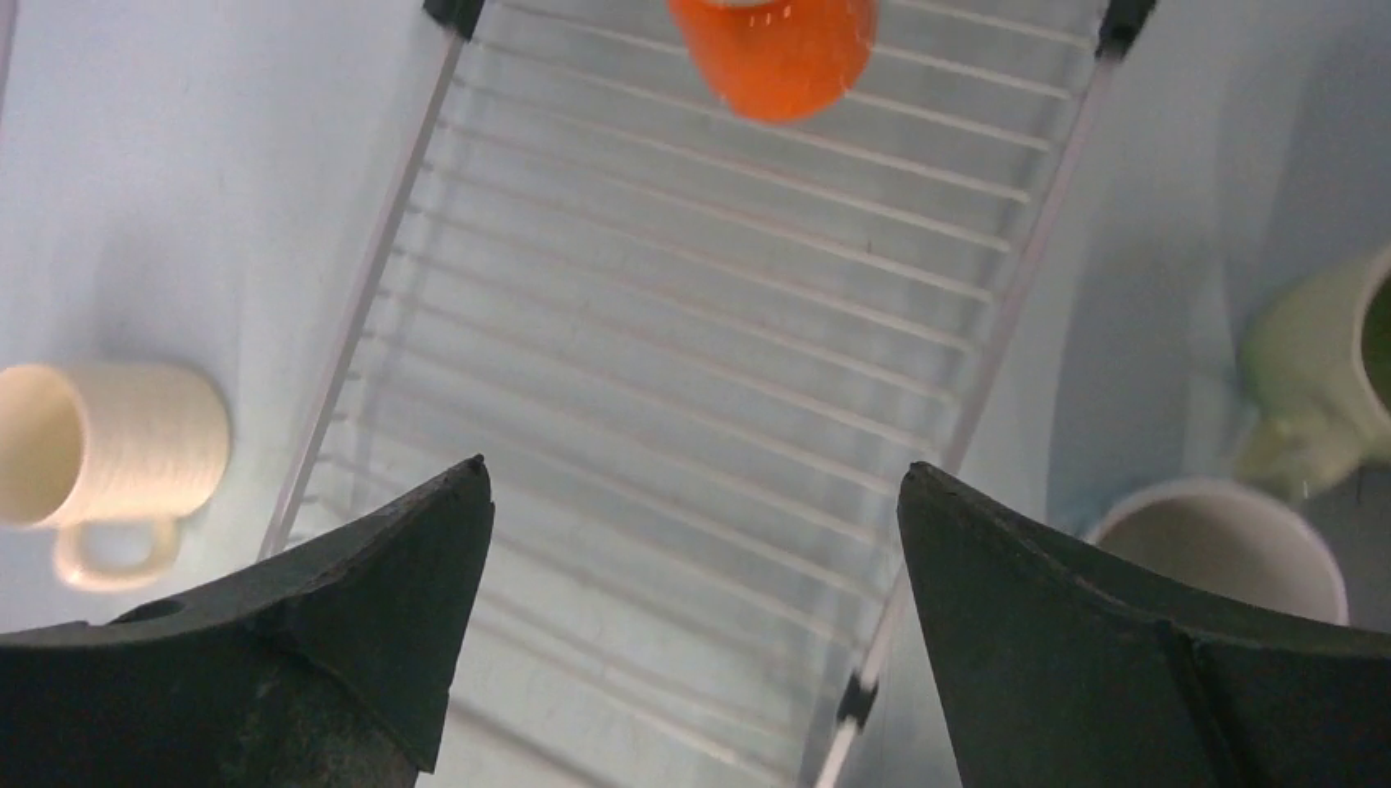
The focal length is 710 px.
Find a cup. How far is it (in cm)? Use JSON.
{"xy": [114, 427], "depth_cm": 38.2}
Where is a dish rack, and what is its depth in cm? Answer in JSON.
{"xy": [683, 311], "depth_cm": 38.8}
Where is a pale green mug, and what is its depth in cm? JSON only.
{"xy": [1316, 345], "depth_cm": 26.3}
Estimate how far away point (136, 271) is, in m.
0.477
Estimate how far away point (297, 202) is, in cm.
44.9
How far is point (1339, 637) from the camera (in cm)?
6.3
